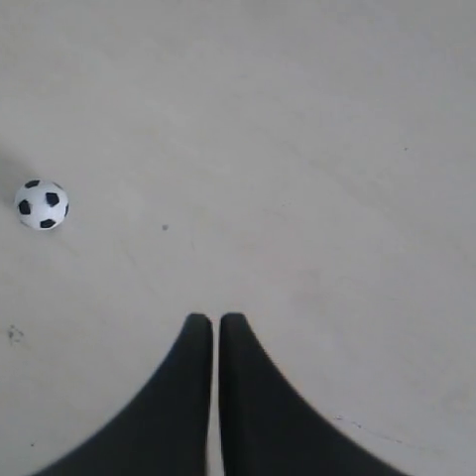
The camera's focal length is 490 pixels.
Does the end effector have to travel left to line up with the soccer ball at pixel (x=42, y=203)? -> yes
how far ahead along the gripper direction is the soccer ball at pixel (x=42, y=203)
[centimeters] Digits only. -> 20.5
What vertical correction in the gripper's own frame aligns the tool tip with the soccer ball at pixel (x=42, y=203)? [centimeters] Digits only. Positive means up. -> -3.3
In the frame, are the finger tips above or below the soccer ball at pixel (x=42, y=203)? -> below
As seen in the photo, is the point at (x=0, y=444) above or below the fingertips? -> below
